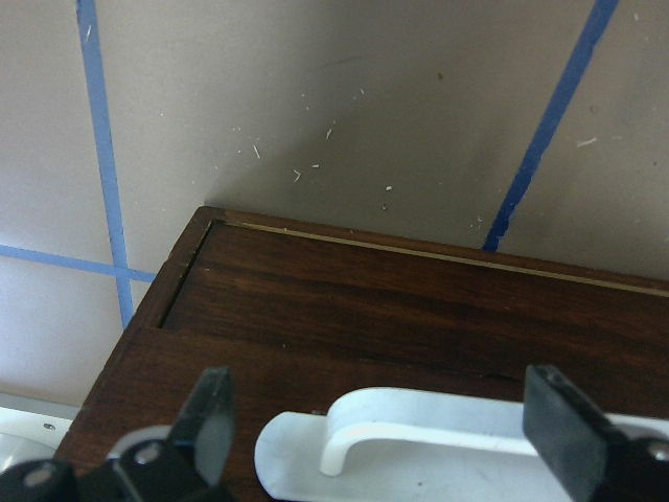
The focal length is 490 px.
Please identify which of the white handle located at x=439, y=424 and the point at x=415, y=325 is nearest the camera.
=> the white handle located at x=439, y=424
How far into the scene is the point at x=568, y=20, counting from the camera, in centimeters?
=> about 22.4 cm
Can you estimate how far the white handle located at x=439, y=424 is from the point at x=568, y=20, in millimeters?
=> about 189 mm
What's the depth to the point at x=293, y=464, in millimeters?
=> about 176 mm
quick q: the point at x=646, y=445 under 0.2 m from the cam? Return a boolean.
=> true
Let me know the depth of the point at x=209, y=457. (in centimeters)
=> about 12.2 cm
